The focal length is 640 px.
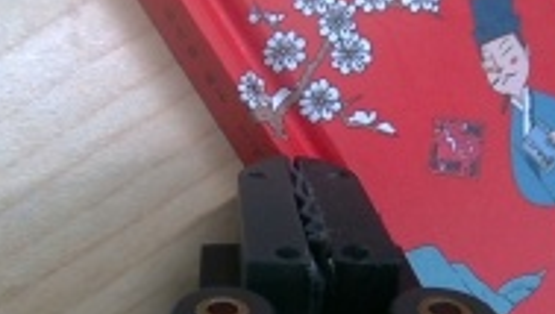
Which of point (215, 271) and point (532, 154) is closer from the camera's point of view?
point (215, 271)

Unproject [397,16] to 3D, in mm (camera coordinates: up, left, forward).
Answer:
(23, -19, 107)

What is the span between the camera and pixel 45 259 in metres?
0.091

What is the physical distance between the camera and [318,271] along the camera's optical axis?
0.072 meters

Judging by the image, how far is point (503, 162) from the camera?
11.1 centimetres

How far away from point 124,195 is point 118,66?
0.071 ft

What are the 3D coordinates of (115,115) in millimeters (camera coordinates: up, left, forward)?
(7, 26, 103)

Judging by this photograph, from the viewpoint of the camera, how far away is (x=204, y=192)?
0.108 meters

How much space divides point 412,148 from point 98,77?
0.052 m

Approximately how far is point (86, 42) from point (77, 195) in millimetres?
25

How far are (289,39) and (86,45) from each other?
0.107 ft

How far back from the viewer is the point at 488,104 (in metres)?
0.111

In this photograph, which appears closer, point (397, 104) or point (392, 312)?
point (392, 312)

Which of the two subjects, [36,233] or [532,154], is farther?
[532,154]

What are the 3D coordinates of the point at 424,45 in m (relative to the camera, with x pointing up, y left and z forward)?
(0.018, -0.024, 0.108)

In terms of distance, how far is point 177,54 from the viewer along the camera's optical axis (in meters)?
0.109

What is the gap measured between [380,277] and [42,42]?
0.064 metres

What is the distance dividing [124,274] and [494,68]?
7.1cm

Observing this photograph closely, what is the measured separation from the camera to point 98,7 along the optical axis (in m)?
0.106

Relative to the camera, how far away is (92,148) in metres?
0.099

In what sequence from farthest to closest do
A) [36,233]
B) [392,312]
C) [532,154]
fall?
[532,154], [36,233], [392,312]

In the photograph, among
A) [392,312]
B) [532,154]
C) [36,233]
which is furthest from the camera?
[532,154]

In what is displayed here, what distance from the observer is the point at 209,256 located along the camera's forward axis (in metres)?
0.089
